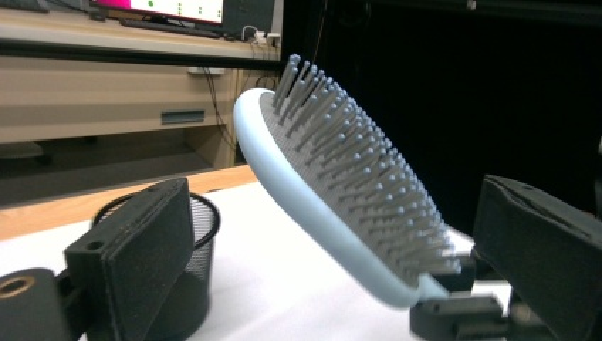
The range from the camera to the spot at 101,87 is 47.0 in.
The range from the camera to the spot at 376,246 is 4.5 in.
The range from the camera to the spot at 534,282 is 2.8 in.
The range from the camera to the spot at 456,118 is 44.3 in.
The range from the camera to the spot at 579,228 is 2.4 in.
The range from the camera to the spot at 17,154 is 57.2 in.
